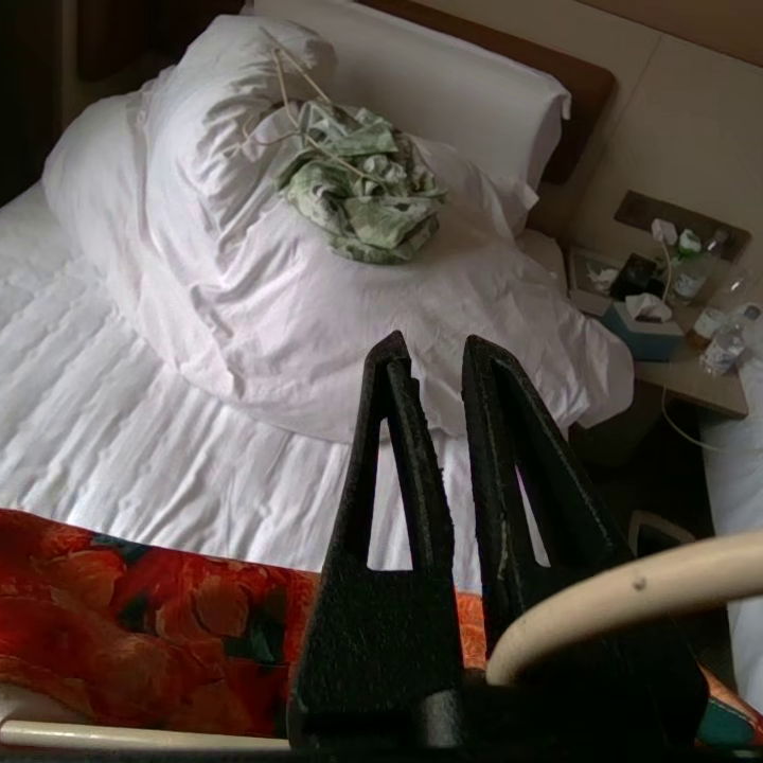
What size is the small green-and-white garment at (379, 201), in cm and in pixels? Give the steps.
Real size ~ 28.2 cm
Opposite edges: (300, 118), (422, 246)
Size in pixels = sqrt((422 - 300)**2 + (246 - 118)**2) = 177 px
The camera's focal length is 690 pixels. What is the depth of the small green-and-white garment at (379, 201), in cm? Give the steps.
Distance = focal length * real size / size in pixels = 690 * 28.2 / 177 = 109.9 cm
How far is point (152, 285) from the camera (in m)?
1.142
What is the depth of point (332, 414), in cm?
108.7
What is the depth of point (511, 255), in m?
1.214
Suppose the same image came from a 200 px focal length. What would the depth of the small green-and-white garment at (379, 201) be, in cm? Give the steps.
Distance = focal length * real size / size in pixels = 200 * 28.2 / 177 = 31.9 cm
